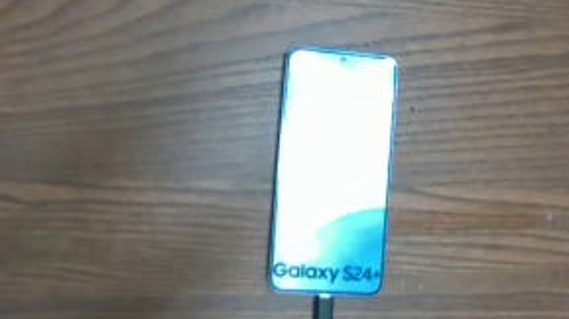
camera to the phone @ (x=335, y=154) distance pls Its depth is about 16.5 inches.
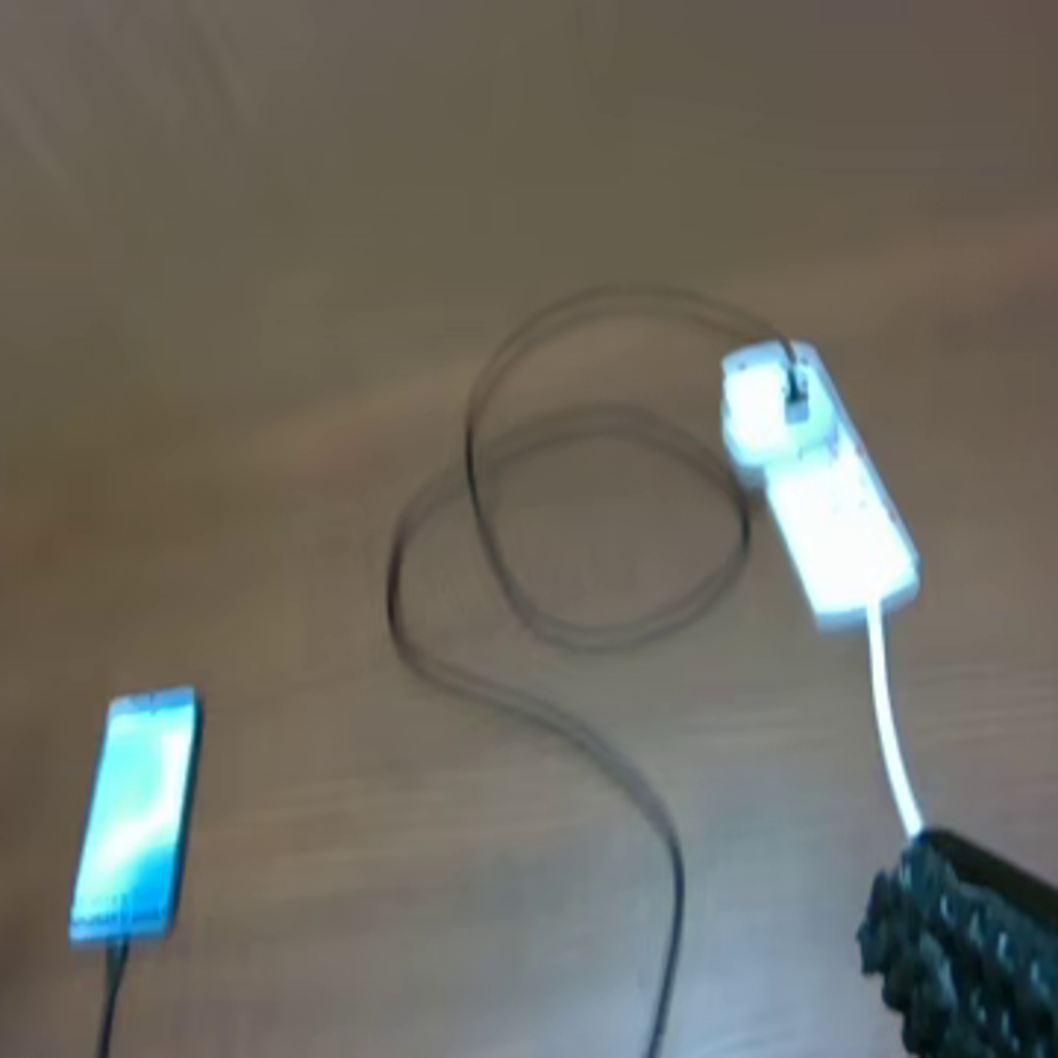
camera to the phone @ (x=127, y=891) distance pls Its depth is about 24.2 inches.
